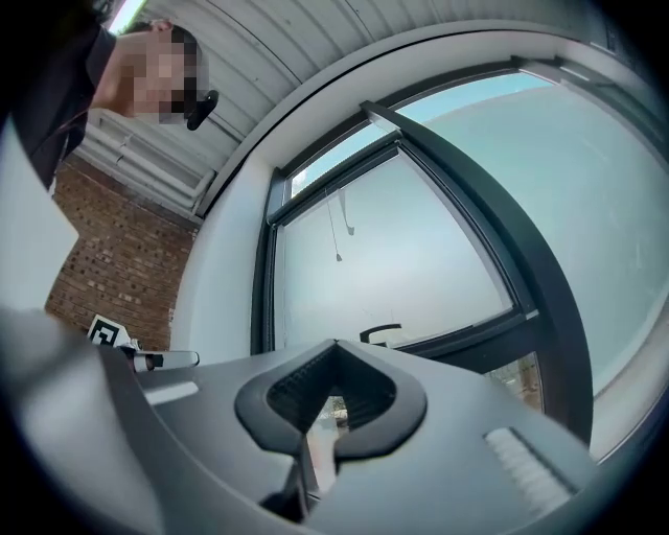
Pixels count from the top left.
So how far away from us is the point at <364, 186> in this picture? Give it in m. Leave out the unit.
0.659
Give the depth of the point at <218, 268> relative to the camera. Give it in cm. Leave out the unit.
55.6
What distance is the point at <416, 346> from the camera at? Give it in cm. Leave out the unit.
30.3
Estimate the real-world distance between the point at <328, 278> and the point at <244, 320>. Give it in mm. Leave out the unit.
394
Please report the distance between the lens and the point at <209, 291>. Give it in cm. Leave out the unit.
49.0
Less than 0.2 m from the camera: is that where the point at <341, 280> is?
nope
